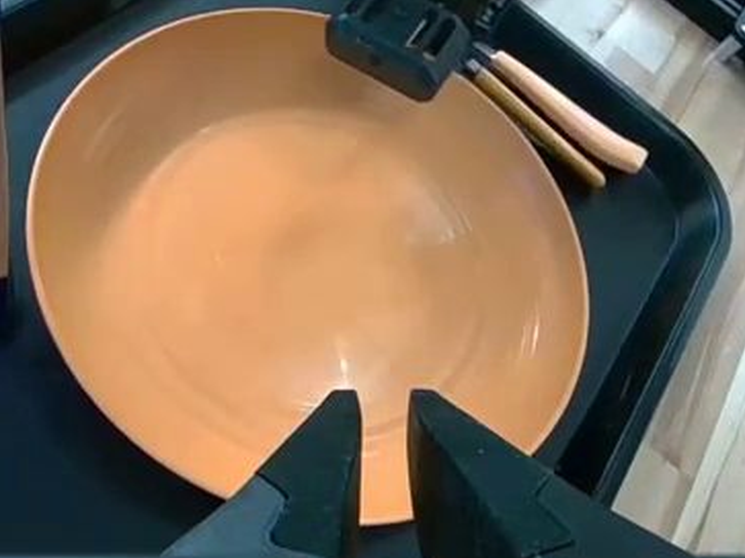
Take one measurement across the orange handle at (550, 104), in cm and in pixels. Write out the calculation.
Real size ≈ 10.9 cm
Edge pixels: (491, 63), (641, 168)
Size in pixels = √((641 − 491)² + (168 − 63)²) = 183 px
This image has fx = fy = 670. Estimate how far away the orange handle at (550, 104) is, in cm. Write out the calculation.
Distance = focal length × real size / size in pixels = 670 × 10.9 / 183 = 39.9 cm
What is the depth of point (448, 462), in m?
0.082
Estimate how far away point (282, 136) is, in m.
0.338
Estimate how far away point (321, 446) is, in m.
0.083
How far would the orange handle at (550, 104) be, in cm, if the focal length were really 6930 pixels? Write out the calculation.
Distance = focal length × real size / size in pixels = 6930 × 10.9 / 183 = 412.8 cm
